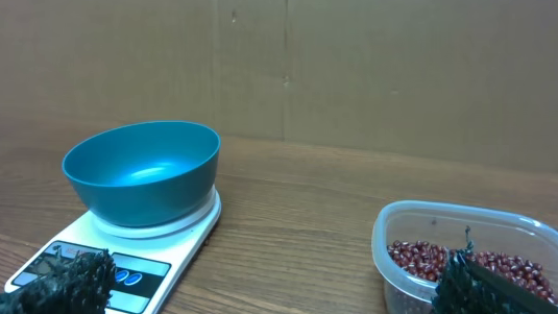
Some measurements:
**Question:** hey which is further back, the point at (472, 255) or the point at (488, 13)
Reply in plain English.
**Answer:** The point at (488, 13) is further.

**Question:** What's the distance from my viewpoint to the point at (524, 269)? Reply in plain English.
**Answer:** The point at (524, 269) sits about 30 cm away.

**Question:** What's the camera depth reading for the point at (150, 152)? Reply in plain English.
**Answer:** The camera is 45 cm from the point at (150, 152).

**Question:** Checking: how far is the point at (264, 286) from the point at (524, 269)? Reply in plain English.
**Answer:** Around 24 cm, point to point.

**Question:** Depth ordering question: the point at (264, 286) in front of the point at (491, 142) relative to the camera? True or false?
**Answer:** True.

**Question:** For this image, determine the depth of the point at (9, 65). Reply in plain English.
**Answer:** It's 78 cm away.

